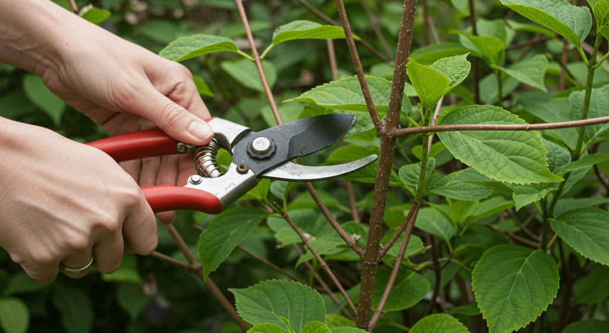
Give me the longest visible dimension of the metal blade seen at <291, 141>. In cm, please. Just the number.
7.7
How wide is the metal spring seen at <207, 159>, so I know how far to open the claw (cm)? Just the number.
1.3
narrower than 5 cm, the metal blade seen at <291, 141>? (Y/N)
Y
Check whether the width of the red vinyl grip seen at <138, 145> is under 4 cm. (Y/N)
Y
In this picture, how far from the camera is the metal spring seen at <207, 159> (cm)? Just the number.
33.1
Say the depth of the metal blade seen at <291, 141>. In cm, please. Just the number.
32.0
